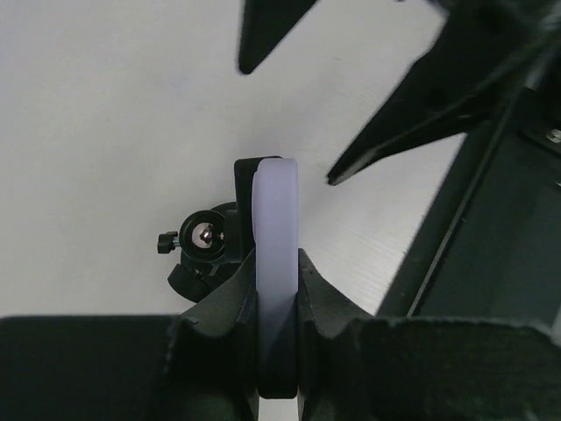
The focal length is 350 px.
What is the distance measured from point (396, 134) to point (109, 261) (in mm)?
308

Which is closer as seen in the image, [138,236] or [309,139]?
[138,236]

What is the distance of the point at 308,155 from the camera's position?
1.215ft

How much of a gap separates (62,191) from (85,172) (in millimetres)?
29

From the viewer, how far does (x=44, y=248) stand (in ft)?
1.11

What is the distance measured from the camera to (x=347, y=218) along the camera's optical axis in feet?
1.19

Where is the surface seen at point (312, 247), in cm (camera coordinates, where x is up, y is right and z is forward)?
(-3.2, 3.1, 35.4)

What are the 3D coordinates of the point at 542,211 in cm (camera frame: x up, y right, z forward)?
(0.5, 28.4, 37.2)

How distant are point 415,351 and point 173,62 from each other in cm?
41.3

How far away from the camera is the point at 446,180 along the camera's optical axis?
1.239 ft

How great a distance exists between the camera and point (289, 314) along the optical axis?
97 millimetres

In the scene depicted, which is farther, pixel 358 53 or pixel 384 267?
pixel 358 53

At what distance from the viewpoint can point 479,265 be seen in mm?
360

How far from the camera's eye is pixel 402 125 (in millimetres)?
131

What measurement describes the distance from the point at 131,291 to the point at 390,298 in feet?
0.85

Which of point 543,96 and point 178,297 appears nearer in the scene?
point 178,297

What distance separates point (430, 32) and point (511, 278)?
0.966 feet

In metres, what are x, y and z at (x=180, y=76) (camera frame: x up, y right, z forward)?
(0.153, -0.112, 0.376)

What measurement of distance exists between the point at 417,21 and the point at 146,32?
12.43 inches

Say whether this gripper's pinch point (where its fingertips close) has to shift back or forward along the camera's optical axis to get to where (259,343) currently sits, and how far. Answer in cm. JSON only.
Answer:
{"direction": "back", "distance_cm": 5.4}

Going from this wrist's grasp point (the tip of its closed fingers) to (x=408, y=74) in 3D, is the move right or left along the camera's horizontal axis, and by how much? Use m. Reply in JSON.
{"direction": "right", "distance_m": 0.046}

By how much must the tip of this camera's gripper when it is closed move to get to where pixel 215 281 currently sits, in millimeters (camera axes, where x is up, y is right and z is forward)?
(-21, -37, 48)

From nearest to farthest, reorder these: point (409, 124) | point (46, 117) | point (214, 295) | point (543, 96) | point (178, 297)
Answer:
point (214, 295), point (409, 124), point (178, 297), point (46, 117), point (543, 96)

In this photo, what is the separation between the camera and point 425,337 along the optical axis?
1.30 inches

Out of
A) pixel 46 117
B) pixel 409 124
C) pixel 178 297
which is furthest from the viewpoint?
pixel 46 117

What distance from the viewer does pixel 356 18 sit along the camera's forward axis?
0.40m

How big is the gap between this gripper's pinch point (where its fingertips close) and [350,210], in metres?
0.23
